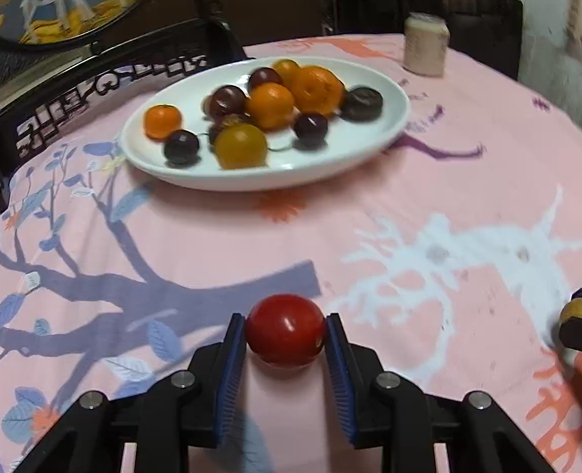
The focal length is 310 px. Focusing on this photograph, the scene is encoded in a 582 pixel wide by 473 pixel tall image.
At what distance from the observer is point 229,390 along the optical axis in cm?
8.2

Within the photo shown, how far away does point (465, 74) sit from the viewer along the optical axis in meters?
0.387

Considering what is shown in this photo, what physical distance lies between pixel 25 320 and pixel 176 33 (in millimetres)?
388

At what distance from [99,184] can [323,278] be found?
0.211 metres

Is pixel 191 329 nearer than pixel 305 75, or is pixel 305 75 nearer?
pixel 191 329

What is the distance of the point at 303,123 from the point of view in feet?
0.735

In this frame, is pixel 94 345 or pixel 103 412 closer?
pixel 103 412

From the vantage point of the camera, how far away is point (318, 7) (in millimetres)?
904

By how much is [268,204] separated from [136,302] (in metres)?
0.103

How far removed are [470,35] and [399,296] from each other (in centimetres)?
199.7

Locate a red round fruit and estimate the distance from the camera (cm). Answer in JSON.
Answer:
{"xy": [285, 329], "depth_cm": 10.9}

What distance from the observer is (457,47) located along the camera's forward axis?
1.482 m

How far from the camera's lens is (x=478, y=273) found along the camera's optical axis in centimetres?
15.8

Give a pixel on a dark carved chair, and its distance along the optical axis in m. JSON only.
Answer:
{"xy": [92, 89], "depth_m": 0.313}

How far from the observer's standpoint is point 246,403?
0.121m

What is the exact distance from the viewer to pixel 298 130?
8.94 inches

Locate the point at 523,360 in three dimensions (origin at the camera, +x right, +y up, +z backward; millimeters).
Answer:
(123, -64, -119)

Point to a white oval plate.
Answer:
[377,128]

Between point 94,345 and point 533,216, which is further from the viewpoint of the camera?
point 533,216

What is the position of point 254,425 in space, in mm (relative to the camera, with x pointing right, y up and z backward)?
(-15, -81, -114)
